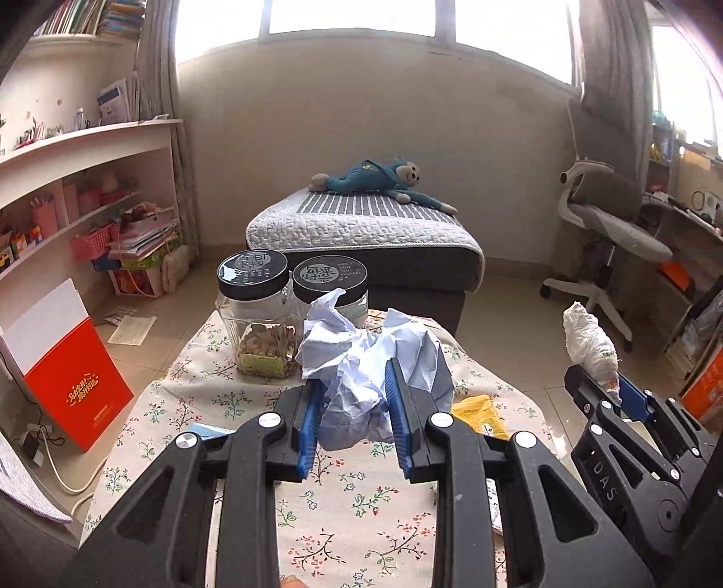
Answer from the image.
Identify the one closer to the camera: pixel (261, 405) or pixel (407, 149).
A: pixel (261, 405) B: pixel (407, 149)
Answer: A
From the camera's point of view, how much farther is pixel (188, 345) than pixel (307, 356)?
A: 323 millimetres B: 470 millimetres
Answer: A
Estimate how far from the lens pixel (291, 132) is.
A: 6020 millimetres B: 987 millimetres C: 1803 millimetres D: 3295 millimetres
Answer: B
